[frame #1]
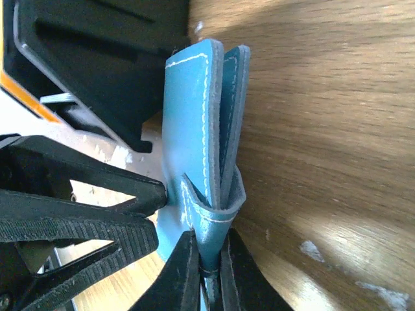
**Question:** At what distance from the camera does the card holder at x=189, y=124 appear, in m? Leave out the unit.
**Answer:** 0.082

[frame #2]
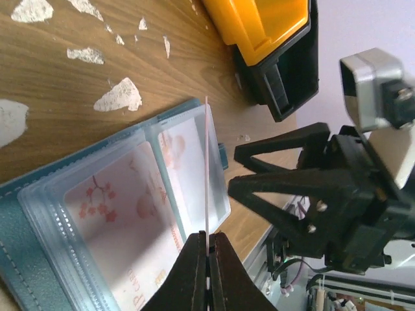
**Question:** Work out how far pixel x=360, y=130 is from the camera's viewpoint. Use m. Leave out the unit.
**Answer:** 0.157

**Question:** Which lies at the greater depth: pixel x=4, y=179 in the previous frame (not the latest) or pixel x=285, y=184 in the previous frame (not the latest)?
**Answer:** pixel x=4, y=179 in the previous frame (not the latest)

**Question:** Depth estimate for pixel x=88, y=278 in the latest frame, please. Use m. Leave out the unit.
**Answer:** 0.101

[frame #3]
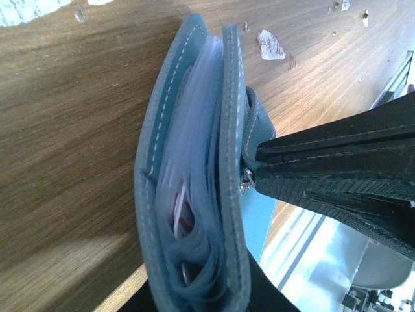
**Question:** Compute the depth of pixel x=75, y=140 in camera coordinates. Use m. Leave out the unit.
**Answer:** 0.067

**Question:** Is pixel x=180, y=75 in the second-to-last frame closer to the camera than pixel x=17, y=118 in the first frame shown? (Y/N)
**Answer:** Y

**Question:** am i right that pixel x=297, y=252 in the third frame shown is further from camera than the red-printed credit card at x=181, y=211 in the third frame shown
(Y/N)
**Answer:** Y

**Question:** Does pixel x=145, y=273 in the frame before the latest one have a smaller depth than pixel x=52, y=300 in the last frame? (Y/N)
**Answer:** N

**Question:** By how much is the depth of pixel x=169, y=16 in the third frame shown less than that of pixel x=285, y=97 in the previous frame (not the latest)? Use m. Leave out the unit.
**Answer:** 0.237

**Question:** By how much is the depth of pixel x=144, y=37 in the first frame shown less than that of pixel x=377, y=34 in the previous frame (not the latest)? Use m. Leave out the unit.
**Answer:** 0.478

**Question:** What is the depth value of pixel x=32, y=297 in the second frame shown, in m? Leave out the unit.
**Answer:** 0.088

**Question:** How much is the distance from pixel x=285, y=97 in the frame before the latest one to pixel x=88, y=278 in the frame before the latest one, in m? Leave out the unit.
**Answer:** 0.288

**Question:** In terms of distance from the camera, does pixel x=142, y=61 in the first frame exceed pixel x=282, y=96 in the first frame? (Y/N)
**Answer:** Y

